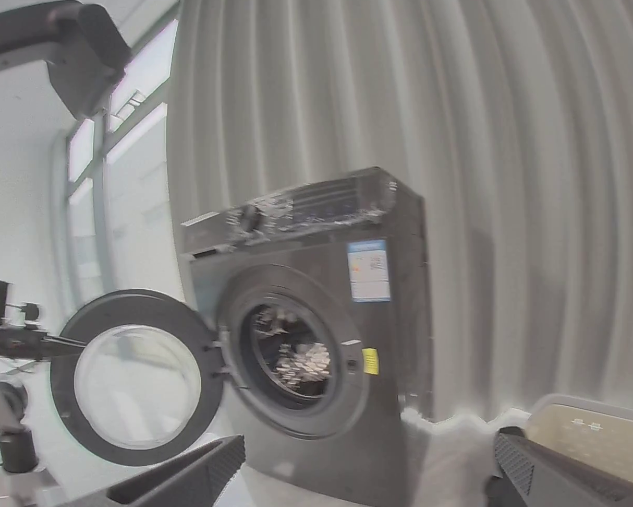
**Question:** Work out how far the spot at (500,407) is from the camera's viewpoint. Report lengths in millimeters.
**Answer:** about 720 mm

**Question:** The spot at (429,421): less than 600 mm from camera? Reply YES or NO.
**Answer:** NO

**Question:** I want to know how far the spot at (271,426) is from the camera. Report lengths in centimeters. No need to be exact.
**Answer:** about 66 cm

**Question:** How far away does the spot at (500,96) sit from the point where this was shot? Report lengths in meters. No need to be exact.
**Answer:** about 0.69 m

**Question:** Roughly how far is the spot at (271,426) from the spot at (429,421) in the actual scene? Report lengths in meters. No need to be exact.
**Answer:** about 0.51 m

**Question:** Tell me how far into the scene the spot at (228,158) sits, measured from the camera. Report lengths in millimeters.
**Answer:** about 1170 mm

